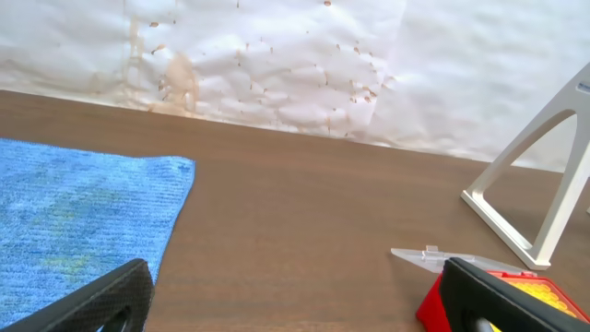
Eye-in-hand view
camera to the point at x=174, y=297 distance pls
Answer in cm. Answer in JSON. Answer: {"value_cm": 26.5}
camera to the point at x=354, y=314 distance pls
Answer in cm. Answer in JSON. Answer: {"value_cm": 28.6}
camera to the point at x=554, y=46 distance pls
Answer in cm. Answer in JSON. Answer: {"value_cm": 60.9}
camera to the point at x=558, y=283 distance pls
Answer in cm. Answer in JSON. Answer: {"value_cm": 38.1}
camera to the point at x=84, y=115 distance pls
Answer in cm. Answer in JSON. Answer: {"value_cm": 51.6}
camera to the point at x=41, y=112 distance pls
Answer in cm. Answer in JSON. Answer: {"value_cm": 49.7}
